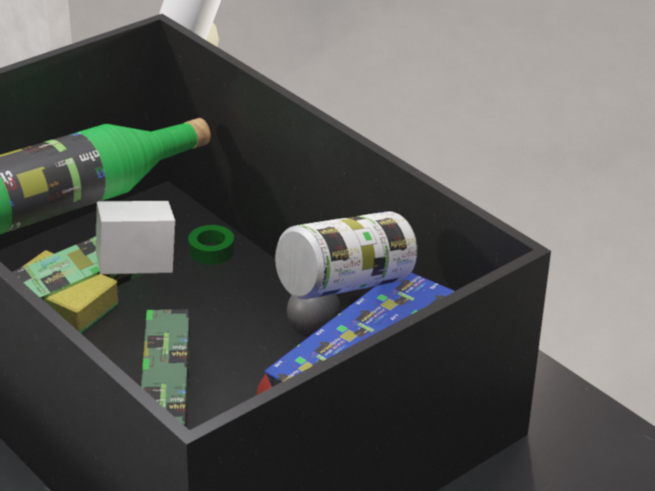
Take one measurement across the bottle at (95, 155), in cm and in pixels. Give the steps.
Physical size ≈ 7.4 cm
Opposite edges: (87, 130), (110, 197)
Size in the image = sqrt((110 - 87)^2 + (197 - 130)^2) = 71 px
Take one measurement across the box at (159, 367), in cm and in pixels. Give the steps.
Physical size ≈ 4.5 cm
Opposite edges: (143, 367), (189, 368)
Size in the image = sqrt((189 - 143)^2 + (368 - 367)^2) = 46 px
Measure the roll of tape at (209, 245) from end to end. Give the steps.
Physical size ≈ 5.0 cm
Opposite edges: (188, 245), (233, 245)
Size in the image = 233 - 188 = 45 px
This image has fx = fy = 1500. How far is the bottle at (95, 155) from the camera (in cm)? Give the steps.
Depth = focal length * physical size / size in the image = 1500 * 7.4 / 71 = 156.3 cm
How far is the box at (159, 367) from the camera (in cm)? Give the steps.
Depth = focal length * physical size / size in the image = 1500 * 4.5 / 46 = 146.7 cm
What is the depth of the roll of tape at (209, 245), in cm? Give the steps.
Depth = focal length * physical size / size in the image = 1500 * 5.0 / 45 = 166.7 cm
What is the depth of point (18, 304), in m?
1.284
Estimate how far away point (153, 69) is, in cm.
172.5
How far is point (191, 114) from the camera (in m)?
1.721
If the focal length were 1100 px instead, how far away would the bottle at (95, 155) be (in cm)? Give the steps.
Depth = focal length * physical size / size in the image = 1100 * 7.4 / 71 = 114.6 cm
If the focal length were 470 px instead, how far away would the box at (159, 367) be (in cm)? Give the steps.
Depth = focal length * physical size / size in the image = 470 * 4.5 / 46 = 46.0 cm
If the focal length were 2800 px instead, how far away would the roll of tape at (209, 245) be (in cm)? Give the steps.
Depth = focal length * physical size / size in the image = 2800 * 5.0 / 45 = 311.1 cm
